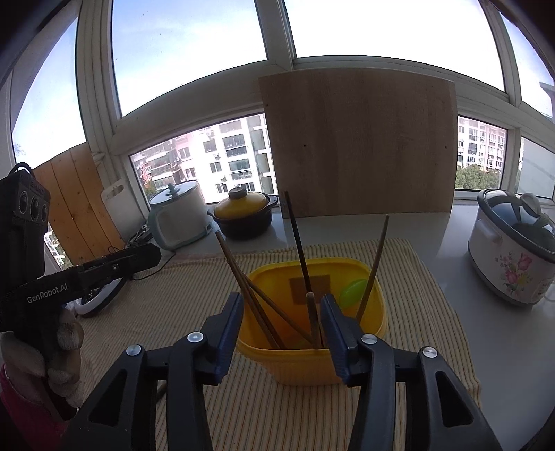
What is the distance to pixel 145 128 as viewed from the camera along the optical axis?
542 mm

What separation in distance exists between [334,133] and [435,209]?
0.392m

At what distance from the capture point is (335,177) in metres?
0.539

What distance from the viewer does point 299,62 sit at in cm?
43.4

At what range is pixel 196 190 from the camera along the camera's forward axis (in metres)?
0.568

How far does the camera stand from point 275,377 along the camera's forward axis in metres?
0.230

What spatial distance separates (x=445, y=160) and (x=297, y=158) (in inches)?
17.41

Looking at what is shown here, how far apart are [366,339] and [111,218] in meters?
0.858

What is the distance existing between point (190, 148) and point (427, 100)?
0.759 meters

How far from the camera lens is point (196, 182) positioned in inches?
23.25

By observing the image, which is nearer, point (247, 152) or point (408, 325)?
point (408, 325)

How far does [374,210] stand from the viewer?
56.9cm

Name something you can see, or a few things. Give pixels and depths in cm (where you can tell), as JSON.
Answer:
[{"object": "green spoon", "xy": [352, 293], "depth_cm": 22.0}, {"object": "wooden board", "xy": [361, 146], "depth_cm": 48.3}, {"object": "striped cloth", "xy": [208, 278], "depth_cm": 45.1}, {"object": "yellow-lidded black pot", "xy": [245, 215], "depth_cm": 51.6}, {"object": "white kettle", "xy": [180, 219], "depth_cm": 54.4}, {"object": "floral slow cooker", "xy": [513, 246]}]

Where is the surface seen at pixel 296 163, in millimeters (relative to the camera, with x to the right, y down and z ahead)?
(45, -202, 536)

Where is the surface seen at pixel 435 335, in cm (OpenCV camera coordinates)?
(24.5, 15.1, 24.0)

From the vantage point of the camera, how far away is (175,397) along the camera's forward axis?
4.5cm

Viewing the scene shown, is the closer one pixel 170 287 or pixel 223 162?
pixel 170 287

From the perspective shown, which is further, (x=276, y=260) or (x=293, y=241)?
(x=293, y=241)
